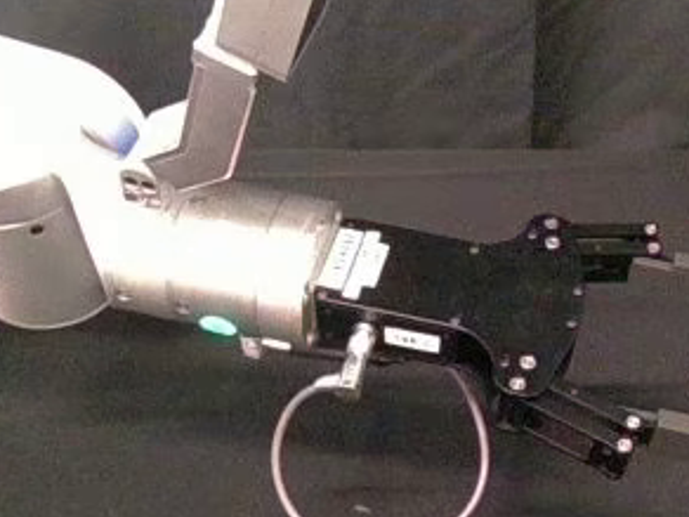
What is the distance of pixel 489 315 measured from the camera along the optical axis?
33.6cm

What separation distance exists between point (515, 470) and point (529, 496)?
0.061 feet

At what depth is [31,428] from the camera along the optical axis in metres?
0.464

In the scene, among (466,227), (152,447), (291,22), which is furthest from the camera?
(466,227)

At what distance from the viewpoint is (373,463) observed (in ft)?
1.408

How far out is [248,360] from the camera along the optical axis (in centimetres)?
51.1

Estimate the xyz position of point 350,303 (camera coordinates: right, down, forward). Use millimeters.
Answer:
(3, 17, 342)

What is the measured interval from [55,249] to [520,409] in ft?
0.592

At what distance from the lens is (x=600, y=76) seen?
76.4 centimetres

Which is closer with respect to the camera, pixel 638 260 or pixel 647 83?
pixel 638 260

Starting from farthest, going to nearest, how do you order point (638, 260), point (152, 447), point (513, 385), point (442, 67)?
1. point (442, 67)
2. point (152, 447)
3. point (638, 260)
4. point (513, 385)

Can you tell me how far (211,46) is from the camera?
27.5 cm

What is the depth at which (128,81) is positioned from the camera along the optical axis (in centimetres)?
77.5

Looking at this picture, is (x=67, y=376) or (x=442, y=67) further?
(x=442, y=67)

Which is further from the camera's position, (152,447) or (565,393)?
(152,447)

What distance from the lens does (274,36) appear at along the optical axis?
26.0 centimetres

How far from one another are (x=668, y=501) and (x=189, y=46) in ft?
1.699

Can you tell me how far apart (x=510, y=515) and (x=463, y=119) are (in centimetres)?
43.9

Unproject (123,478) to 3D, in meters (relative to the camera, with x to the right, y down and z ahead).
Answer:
(-0.098, 0.100, 0.429)

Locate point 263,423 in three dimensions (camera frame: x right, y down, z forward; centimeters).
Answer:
(-3.9, 8.1, 46.1)

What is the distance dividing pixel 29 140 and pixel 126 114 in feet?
0.194

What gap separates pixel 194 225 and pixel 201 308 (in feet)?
0.101

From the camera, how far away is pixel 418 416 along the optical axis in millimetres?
459
